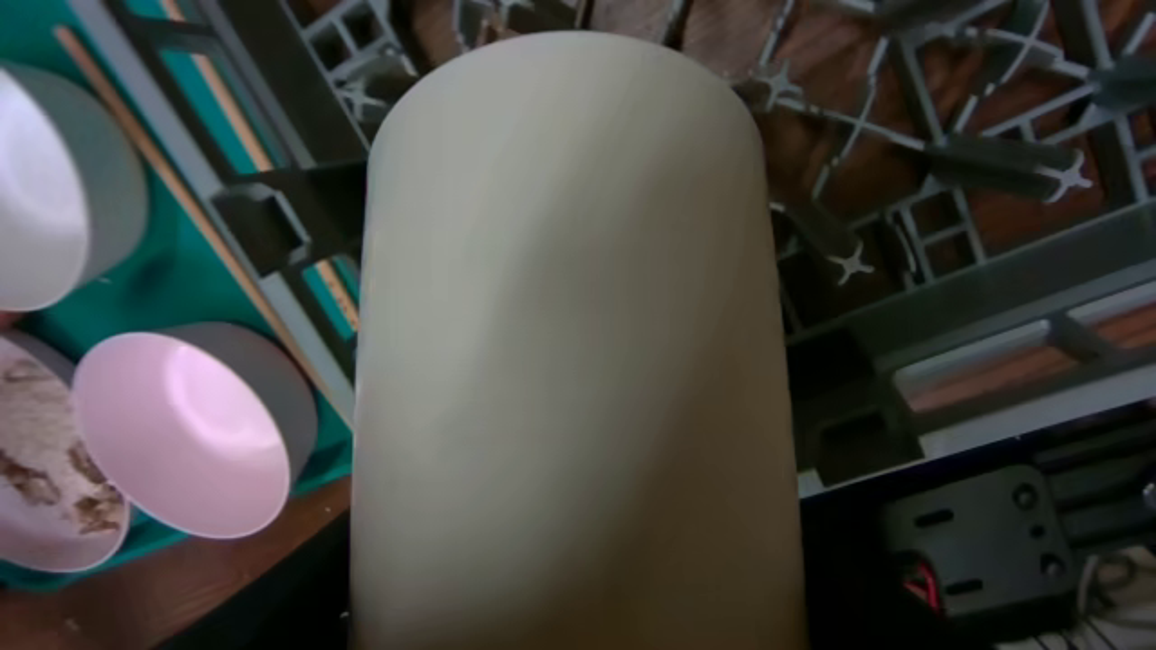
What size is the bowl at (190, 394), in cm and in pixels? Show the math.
Real span ≈ 12.0 cm
Edge pixels: (88, 448), (316, 416)
Span in pixels = √((316 − 88)² + (448 − 416)²) = 230 px
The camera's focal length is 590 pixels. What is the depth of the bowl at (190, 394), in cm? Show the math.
Distance = focal length × real span / span in pixels = 590 × 12.0 / 230 = 30.8 cm
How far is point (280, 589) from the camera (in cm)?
6.4
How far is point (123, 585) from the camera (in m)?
0.417
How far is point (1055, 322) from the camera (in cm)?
18.3
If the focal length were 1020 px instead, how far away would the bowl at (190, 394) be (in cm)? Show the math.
Distance = focal length × real span / span in pixels = 1020 × 12.0 / 230 = 53.2 cm
